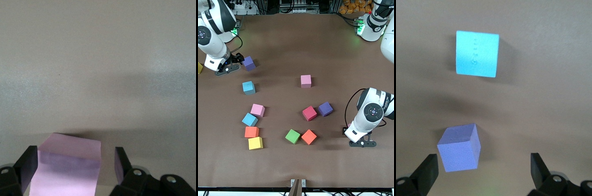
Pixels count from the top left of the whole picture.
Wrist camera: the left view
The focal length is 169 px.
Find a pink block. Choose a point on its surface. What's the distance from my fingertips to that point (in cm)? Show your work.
Where the fingertips would meet: pixel (75, 158), depth ≈ 16.4 cm
Pink block: pixel (68, 167), depth ≈ 15.5 cm
Ahead = object depth - fingertip depth = 15.5 - 16.4 = -0.9 cm
Right of the fingertips ≈ -0.6 cm
Down from the fingertips ≈ 0.5 cm
Distance = √(ahead² + right² + down²) = √((-0.9)² + (-0.6)² + 0.5²) = 1.2 cm
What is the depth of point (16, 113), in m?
0.222
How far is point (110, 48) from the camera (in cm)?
20.9
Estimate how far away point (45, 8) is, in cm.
21.3
